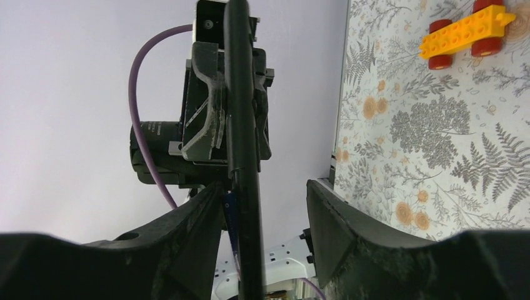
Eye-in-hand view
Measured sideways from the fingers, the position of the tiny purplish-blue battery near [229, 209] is 0.6 in to the left.
